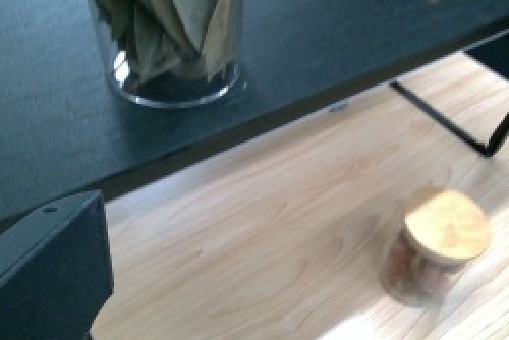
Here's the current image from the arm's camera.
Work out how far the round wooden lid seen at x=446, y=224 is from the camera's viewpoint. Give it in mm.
372 millimeters
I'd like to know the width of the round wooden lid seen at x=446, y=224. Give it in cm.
7.4 centimeters
